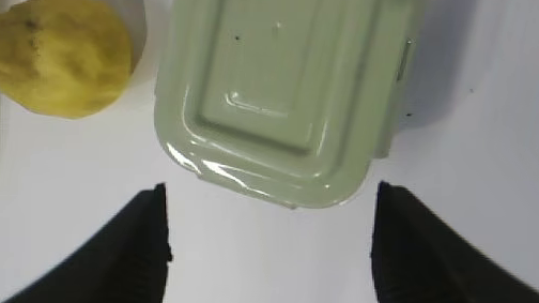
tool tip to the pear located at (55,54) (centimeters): 17.3
